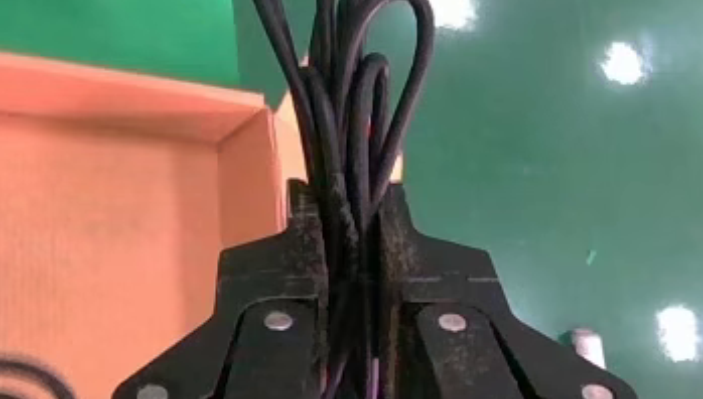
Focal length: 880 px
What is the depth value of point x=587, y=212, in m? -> 1.74 metres.
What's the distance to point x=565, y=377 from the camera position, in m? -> 0.11 metres.
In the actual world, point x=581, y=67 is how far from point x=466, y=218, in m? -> 0.51 metres.
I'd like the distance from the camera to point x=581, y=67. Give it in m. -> 1.85 metres.
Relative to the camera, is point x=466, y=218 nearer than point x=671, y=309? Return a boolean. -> True
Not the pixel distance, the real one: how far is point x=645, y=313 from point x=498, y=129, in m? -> 0.48 metres.
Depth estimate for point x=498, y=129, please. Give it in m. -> 1.65 metres.
